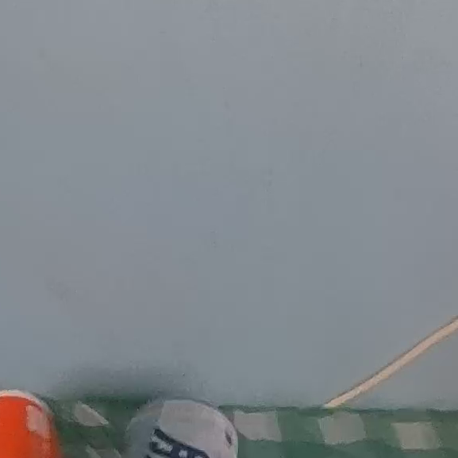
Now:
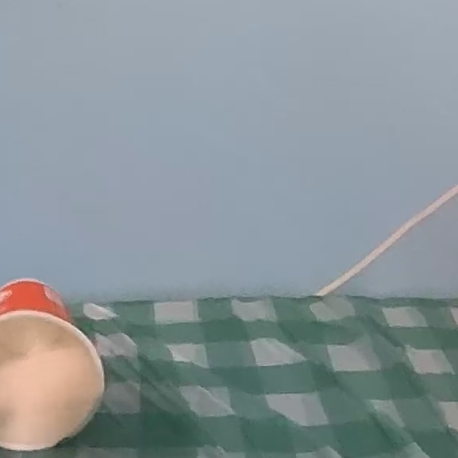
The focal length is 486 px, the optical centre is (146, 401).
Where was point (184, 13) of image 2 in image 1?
[200, 84]
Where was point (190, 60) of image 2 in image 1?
[204, 144]
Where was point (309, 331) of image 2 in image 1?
[314, 457]
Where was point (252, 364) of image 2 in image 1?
out of view
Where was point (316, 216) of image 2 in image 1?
[334, 326]
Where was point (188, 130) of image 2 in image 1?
[197, 226]
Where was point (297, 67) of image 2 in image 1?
[329, 158]
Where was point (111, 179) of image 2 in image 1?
[107, 276]
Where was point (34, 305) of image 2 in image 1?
[14, 445]
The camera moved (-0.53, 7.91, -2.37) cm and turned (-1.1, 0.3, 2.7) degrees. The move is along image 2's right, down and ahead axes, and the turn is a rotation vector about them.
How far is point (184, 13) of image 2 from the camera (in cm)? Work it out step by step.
Same point in image 1: (200, 84)
Lens distortion: too large to triangulate
Depth by eye ≈ 25.0 cm
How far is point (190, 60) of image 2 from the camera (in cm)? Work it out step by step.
Same point in image 1: (204, 144)
Lens distortion: too large to triangulate
Depth by eye ≈ 27.4 cm
